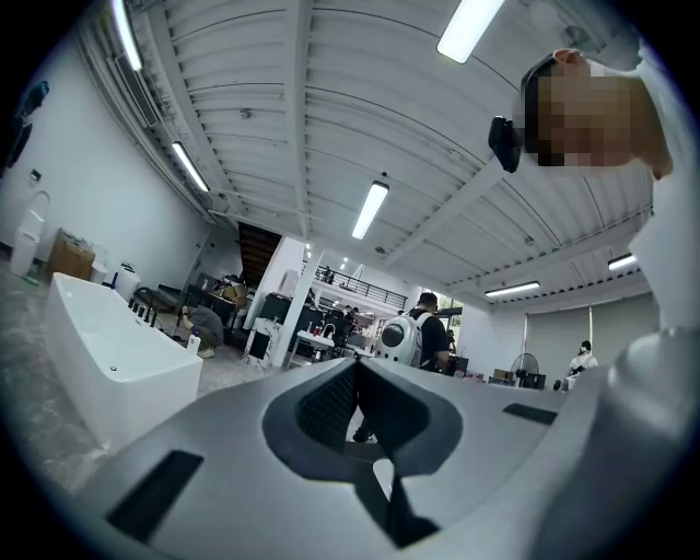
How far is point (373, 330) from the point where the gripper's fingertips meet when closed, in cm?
489.3

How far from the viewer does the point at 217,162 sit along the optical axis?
6.298ft

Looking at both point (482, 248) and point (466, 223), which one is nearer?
point (466, 223)

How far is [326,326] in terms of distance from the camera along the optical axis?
10.419ft

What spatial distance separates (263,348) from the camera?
7.888ft

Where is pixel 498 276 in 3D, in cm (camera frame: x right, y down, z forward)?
(282.4, -4.5, 259.4)

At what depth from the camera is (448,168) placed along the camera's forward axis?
1353 mm

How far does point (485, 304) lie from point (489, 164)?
4.46m

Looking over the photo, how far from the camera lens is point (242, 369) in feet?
6.69

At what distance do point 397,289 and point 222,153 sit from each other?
17.120 ft

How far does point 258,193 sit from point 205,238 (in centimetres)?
220.7

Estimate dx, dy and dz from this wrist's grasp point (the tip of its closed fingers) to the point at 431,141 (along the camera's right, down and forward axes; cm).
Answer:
(71.0, -130.0, 105.2)

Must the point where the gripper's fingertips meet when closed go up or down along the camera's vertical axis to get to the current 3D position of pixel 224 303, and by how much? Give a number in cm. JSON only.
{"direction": "down", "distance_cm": 38.9}

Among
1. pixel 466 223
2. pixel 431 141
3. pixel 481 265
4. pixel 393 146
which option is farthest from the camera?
pixel 481 265

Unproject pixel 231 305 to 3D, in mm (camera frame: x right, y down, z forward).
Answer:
(-2167, 489, 2559)

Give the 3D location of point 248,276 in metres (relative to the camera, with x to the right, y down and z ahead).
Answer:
(-3.080, -0.069, 4.455)

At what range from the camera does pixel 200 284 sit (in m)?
2.62

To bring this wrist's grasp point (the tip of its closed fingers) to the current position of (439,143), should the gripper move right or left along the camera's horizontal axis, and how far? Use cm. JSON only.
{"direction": "right", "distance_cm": 78.0}

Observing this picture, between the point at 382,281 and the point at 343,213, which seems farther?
the point at 382,281

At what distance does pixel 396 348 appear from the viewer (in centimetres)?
111.7

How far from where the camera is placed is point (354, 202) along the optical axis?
2316 mm

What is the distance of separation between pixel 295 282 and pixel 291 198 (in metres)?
2.42

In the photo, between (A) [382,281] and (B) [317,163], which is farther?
(A) [382,281]

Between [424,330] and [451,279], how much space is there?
3.01 meters

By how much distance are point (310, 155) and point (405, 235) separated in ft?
6.17

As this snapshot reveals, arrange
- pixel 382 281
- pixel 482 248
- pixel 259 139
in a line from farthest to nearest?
pixel 382 281 > pixel 482 248 > pixel 259 139

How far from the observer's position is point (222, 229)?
3900 mm
